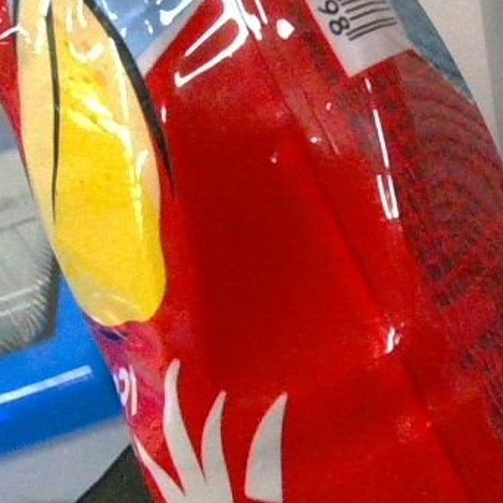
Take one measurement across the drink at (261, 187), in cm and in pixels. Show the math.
True size ≈ 5.2 cm
Edge pixels: (70, 286), (465, 84)
Size in pixels = √((465 − 70)² + (286 − 84)²) = 444 px
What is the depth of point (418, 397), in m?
0.059
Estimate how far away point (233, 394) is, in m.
0.062
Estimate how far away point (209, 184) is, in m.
0.060
